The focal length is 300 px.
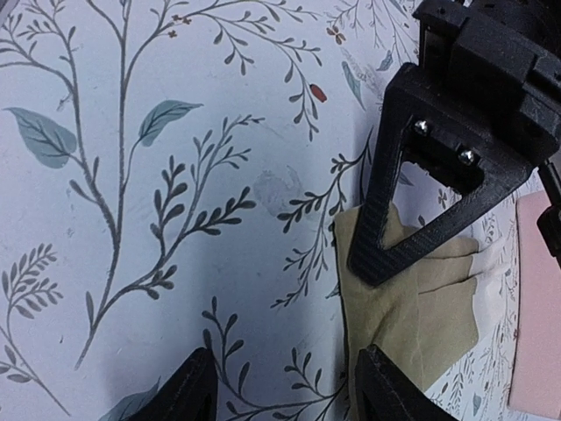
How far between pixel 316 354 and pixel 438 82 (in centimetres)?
12.3

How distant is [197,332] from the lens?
0.314 ft

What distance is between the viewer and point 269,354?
10.8 centimetres

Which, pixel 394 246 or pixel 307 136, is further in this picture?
pixel 307 136

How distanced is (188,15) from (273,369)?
157 mm

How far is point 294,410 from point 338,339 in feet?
0.126

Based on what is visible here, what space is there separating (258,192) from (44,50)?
10.5 centimetres

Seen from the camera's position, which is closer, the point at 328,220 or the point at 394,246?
the point at 394,246

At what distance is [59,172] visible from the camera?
0.260ft

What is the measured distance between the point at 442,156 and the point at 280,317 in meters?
0.091

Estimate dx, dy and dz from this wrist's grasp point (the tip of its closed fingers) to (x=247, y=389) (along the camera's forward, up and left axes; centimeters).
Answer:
(0.7, -1.8, 1.5)

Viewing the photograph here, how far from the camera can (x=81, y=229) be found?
81 millimetres

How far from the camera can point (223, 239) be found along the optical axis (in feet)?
0.350

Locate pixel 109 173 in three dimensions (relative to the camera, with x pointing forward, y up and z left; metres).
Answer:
(0.089, 0.012, 0.058)

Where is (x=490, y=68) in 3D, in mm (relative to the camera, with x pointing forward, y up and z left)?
(72, 44, -66)

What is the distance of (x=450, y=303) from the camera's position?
17.0cm

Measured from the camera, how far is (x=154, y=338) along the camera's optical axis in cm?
8.8

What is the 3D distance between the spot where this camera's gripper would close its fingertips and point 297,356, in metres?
0.024

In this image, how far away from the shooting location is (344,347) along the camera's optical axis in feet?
0.419

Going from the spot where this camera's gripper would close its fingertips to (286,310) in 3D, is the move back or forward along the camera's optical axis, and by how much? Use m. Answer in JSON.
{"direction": "forward", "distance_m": 0.022}

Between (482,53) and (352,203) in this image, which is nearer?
(482,53)

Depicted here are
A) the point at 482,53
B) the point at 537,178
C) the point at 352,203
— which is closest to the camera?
the point at 482,53

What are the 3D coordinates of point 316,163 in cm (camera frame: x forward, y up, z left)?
(13.5, 2.0, -1.6)

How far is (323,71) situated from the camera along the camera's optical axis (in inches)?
5.84

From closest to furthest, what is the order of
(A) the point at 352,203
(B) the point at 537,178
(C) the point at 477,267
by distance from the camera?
1. (A) the point at 352,203
2. (C) the point at 477,267
3. (B) the point at 537,178

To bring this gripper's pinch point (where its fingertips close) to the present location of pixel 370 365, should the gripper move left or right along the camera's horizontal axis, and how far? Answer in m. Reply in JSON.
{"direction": "right", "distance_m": 0.025}

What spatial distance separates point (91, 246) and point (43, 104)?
0.054 m
